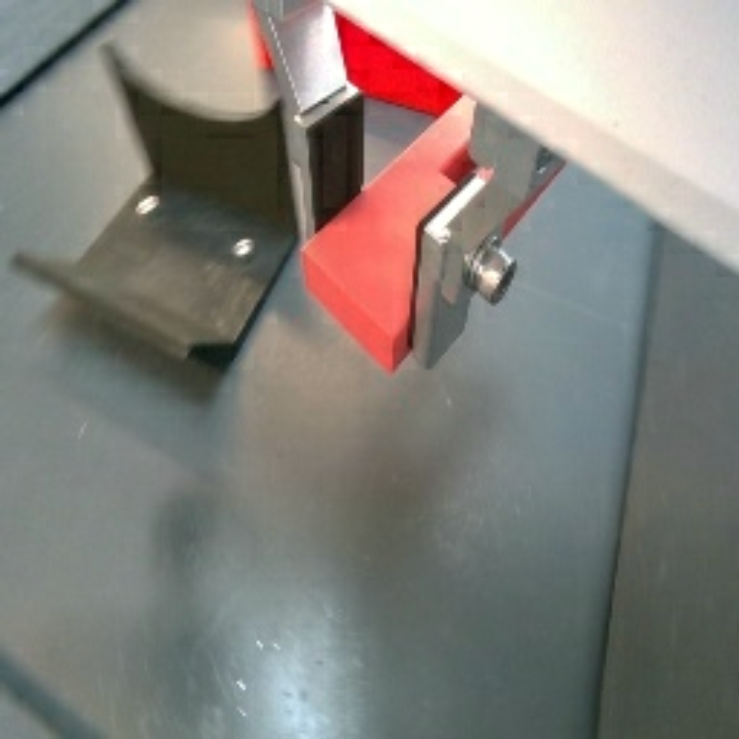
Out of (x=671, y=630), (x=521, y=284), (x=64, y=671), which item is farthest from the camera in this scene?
(x=521, y=284)

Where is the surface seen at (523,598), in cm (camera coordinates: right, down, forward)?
(7.1, 7.5, 19.6)

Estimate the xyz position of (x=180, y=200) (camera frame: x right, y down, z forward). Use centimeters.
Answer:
(-12.2, -8.6, 30.2)

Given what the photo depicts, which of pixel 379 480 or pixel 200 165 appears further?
pixel 200 165

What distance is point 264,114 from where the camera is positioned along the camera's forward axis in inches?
9.37

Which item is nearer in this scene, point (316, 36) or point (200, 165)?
point (316, 36)

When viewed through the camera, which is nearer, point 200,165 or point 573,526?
point 573,526

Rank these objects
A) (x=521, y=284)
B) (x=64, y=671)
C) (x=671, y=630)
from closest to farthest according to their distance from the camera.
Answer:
(x=671, y=630)
(x=64, y=671)
(x=521, y=284)

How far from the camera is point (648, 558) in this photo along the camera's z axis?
0.184 meters

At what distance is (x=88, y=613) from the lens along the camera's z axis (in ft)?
0.653

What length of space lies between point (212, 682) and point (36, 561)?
9.8cm

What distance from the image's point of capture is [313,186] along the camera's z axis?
0.137 metres

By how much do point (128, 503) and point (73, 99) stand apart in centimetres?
29.5

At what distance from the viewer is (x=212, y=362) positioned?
0.255 m

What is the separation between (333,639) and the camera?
0.629ft

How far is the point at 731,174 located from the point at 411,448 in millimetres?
182

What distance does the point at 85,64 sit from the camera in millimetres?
396

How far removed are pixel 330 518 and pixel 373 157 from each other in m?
0.205

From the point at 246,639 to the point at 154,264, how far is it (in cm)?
18.0

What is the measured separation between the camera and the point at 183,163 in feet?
0.958

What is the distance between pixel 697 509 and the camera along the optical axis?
0.588ft

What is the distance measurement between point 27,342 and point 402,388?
0.732ft

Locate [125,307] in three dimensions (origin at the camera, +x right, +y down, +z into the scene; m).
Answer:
(-0.121, -0.024, 0.231)
